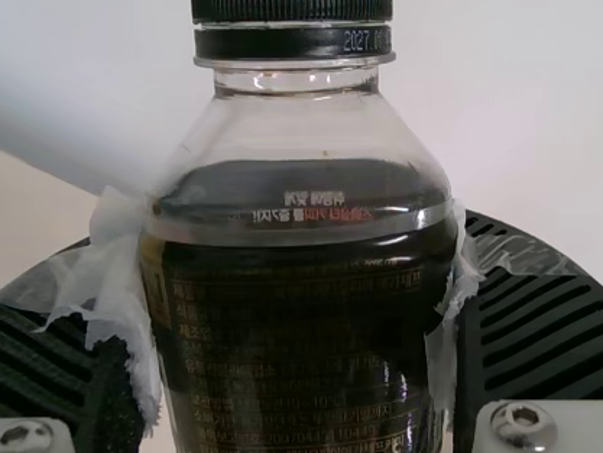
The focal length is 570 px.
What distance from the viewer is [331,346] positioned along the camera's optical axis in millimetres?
92

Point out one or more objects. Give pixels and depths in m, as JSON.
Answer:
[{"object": "bottle", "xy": [300, 361], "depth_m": 0.093}]

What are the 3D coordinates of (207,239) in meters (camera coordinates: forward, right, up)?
(0.091, -0.015, -0.002)

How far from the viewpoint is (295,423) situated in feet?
0.32

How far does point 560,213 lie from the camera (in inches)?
26.46

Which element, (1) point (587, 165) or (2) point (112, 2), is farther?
(1) point (587, 165)

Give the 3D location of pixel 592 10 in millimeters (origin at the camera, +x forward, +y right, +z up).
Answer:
(476, 258, 192)

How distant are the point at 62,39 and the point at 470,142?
0.40 m

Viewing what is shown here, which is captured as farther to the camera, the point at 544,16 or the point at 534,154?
the point at 534,154

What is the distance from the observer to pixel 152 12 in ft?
1.59

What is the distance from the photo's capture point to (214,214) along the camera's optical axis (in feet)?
0.30

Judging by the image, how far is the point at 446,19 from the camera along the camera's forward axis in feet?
1.57

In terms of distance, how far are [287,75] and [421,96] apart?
1.543 feet

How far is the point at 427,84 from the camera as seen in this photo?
1.742 ft

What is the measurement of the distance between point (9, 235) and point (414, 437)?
45.5cm

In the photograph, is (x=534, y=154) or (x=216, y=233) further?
(x=534, y=154)

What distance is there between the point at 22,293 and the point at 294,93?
0.06 m

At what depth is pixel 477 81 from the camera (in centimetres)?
53.0
